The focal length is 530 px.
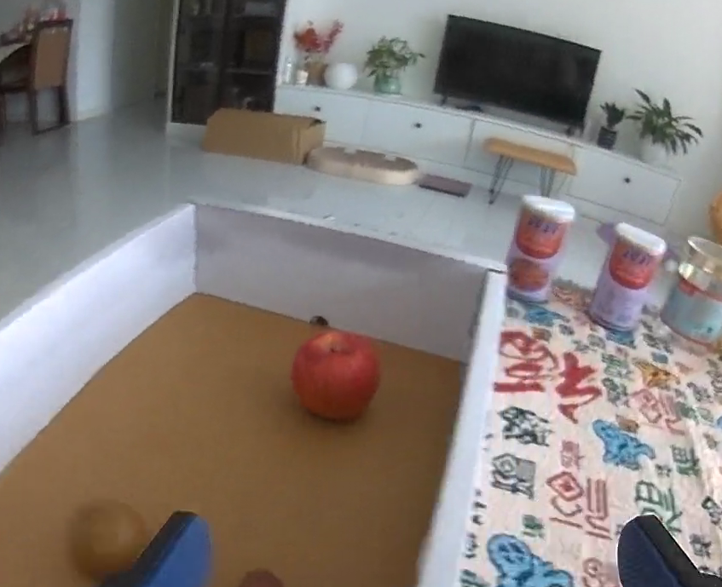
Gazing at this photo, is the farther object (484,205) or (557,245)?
(484,205)

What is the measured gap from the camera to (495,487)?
0.351 metres

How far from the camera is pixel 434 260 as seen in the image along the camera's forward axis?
448 mm

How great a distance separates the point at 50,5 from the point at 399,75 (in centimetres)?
301.2

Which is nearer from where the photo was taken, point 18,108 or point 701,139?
point 701,139

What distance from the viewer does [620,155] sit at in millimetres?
2595

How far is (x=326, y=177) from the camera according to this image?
271.1 cm

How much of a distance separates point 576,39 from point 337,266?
9.036ft

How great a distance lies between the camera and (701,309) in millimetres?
539

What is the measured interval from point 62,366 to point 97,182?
249.6 cm

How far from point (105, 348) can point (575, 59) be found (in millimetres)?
2884

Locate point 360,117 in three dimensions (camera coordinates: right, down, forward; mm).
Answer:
(-20, -1019, 2940)

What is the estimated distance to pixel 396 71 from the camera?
9.383 ft

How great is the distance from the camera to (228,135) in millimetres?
2870

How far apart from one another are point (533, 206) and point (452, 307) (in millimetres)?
195

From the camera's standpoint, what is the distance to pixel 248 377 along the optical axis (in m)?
0.421

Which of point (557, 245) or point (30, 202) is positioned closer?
point (557, 245)

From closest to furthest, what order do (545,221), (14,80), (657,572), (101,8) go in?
(657,572), (545,221), (14,80), (101,8)

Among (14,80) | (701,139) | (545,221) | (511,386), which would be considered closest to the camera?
(511,386)

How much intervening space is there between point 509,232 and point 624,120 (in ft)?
3.529

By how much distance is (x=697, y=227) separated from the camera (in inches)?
103.31

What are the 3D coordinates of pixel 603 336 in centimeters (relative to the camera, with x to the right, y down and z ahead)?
(27.9, 4.5, 56.3)

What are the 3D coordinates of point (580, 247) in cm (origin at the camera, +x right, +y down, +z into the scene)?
(102.2, -23.9, 232.4)
